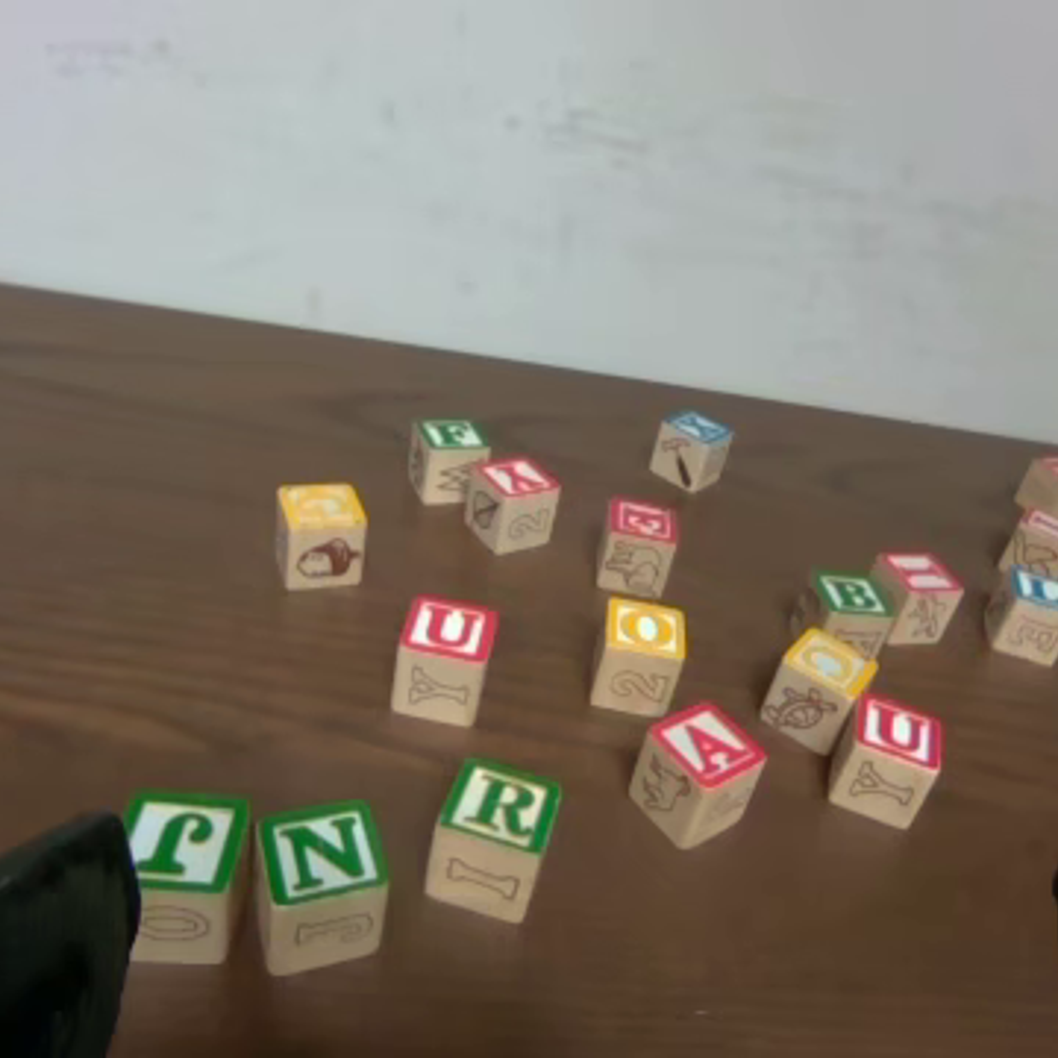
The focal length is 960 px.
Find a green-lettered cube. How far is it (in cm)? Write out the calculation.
Location: (501, 806)
Endpoints: (469, 906), (513, 769)
Size in the image = sqrt((513 - 469)**2 + (906 - 769)**2) = 144 px
Actual size ~ 4.0 cm
Distance from the camera = focal length * actual size / size in the image = 960 * 4.0 / 144 = 26.7 cm
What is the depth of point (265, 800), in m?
0.292
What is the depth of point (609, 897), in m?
0.290
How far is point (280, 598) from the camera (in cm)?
37.3
